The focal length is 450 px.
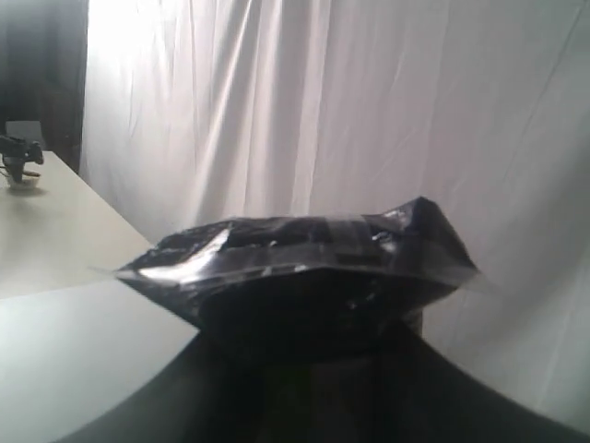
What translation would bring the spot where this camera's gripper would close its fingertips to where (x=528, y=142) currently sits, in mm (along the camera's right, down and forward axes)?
(308, -112, 485)

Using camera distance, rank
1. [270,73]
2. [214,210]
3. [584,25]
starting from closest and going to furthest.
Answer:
1. [584,25]
2. [270,73]
3. [214,210]

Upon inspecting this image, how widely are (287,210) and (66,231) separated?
2.920 ft

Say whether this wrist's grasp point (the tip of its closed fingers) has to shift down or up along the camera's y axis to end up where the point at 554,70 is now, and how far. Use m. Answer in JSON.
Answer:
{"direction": "up", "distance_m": 0.200}

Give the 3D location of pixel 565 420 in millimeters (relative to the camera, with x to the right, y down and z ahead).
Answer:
(364, 292, 613)

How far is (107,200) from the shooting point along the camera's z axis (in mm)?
2003

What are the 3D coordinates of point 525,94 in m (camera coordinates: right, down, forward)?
(0.306, -0.142, 0.607)

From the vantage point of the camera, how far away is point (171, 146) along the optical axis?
4.799 ft

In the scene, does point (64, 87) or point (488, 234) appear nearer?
point (488, 234)

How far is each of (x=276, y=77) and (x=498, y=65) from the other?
506mm

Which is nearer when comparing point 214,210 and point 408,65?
point 408,65

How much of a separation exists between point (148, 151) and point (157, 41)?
0.371m

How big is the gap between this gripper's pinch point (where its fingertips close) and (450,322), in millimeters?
699

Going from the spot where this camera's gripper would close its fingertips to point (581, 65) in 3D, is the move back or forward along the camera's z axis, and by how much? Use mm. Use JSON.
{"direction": "forward", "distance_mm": 434}

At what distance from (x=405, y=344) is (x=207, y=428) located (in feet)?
0.128

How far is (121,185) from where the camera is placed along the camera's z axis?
1848mm

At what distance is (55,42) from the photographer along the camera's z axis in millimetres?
2695

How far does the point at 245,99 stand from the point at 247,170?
0.579 ft

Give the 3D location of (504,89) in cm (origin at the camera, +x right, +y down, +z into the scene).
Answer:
(28.8, -15.3, 62.7)

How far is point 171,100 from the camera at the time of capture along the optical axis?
1.448 meters

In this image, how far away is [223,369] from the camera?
0.081 meters

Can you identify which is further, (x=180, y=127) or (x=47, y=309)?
(x=180, y=127)

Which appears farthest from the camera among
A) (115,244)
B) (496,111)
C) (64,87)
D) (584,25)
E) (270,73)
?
(64,87)

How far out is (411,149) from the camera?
2.454ft

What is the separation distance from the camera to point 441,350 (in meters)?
0.769

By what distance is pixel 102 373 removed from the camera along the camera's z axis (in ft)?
2.965

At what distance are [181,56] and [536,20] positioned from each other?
1035mm
